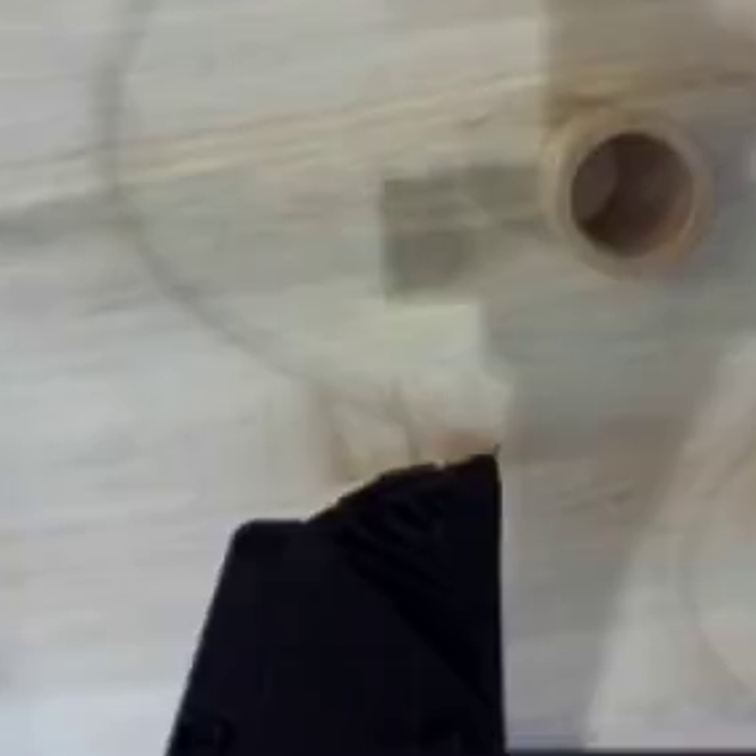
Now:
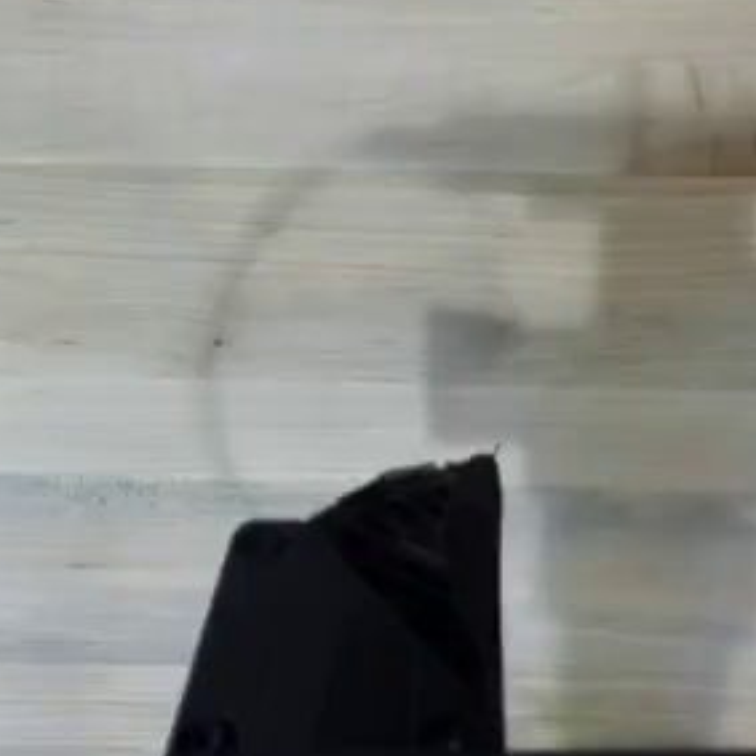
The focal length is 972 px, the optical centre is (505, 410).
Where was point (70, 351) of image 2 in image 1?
out of view
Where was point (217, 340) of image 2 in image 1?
out of view
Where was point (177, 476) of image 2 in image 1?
out of view
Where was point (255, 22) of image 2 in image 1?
out of view
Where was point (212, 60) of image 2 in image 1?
out of view
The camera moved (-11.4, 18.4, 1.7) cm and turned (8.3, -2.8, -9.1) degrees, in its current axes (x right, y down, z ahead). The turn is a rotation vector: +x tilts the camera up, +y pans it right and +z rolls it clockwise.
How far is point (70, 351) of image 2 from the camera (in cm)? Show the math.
In image 1: out of view, so can't triangulate
Depth by eye ≈ 43.4 cm
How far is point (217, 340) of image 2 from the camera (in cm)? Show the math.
In image 1: out of view, so can't triangulate
Depth by eye ≈ 43.1 cm
